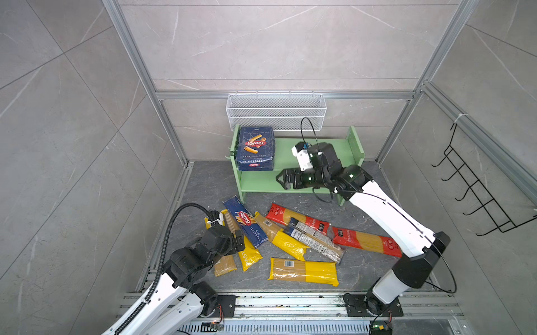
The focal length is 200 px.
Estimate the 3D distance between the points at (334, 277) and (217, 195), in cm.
66.9
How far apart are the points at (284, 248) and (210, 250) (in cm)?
42.2
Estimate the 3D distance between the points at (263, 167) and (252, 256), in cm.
37.6
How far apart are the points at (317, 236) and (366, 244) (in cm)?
21.1
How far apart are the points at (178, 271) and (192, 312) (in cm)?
22.3
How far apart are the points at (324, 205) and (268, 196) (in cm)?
28.9
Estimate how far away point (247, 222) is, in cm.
91.0
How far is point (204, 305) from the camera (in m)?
0.63
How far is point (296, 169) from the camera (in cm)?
62.0
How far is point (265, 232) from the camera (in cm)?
91.3
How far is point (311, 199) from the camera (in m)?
1.06
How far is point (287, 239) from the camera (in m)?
0.88
